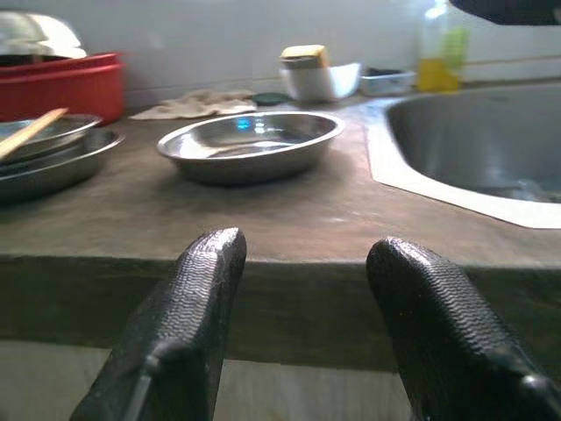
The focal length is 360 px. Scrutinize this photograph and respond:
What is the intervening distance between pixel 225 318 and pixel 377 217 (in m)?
0.159

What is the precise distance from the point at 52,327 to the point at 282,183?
0.193m

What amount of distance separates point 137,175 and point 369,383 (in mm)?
270

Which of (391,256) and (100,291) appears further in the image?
(100,291)

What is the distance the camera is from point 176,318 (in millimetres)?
59

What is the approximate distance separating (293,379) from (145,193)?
18.7 cm

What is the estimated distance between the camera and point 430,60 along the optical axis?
1.901 feet

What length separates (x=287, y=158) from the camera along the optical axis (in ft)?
0.871

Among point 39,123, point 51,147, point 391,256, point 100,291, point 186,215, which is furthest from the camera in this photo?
point 39,123

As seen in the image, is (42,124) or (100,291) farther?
(42,124)

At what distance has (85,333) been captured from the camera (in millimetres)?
239

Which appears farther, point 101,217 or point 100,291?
point 101,217

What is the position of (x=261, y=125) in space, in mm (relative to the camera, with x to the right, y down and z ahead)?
(-26, -90, 383)

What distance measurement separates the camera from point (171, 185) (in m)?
0.305

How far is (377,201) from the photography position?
9.44 inches

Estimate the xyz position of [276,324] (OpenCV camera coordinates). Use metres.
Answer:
(-0.005, 0.066, 0.204)

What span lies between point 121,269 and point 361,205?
154mm

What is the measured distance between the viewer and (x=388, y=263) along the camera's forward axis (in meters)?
0.091

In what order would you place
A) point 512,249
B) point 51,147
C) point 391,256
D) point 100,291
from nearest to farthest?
point 391,256, point 512,249, point 100,291, point 51,147

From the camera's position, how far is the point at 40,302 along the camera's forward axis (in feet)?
0.763

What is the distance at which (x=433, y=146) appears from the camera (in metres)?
0.603

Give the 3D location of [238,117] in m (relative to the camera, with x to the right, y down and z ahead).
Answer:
(-0.051, -0.100, 0.384)

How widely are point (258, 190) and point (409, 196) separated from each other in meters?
0.111
